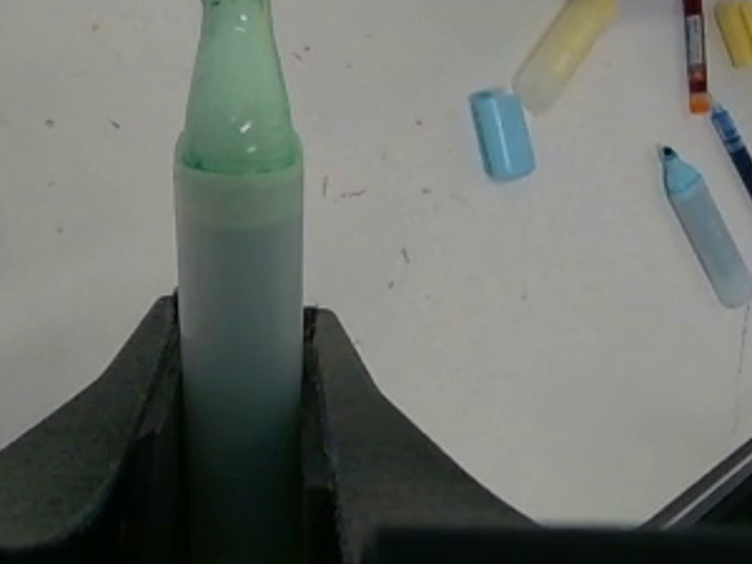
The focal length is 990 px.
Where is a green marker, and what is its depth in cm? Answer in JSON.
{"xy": [236, 176], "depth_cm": 10.1}
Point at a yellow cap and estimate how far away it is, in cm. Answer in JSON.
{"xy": [738, 16], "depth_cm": 59.0}
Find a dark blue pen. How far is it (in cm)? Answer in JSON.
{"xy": [738, 151], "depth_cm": 58.4}
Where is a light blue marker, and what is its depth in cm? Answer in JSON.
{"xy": [688, 191], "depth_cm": 54.5}
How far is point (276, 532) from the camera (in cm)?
11.6
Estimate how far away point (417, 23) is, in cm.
46.8
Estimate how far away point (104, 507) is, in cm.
7.4
